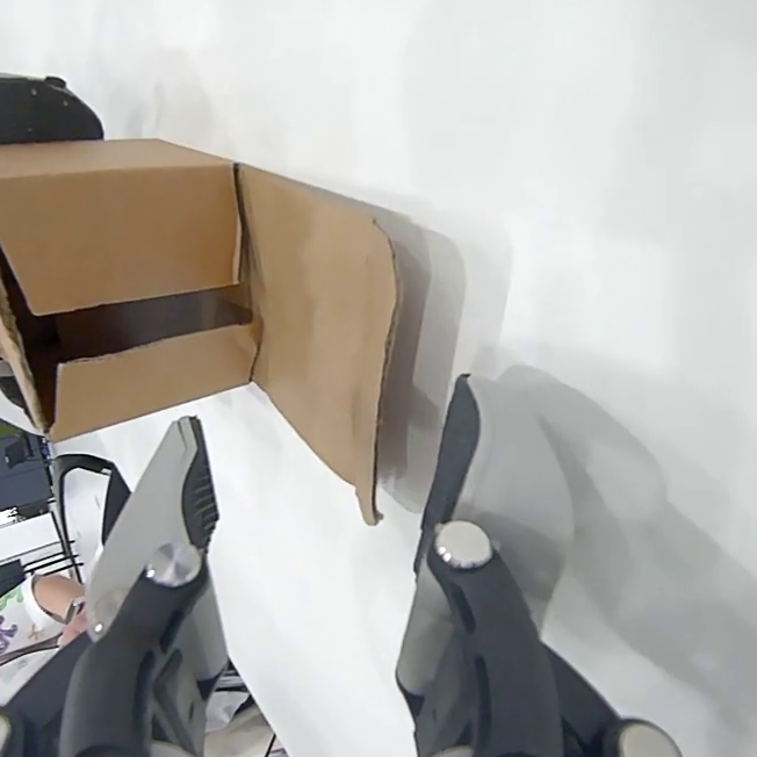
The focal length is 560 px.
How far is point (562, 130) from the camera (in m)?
0.087
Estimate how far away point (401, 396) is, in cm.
14.1
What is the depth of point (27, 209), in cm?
14.4
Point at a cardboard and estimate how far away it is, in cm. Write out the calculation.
Position in the image: (141, 274)
Edges: (141, 414), (209, 156)
Size in pixels = √((209 − 141)² + (414 − 156)²) = 267 px
Actual size ≈ 8.5 cm
Depth = focal length × actual size ÷ size in pixels = 560 × 8.5 ÷ 267 = 17.8 cm
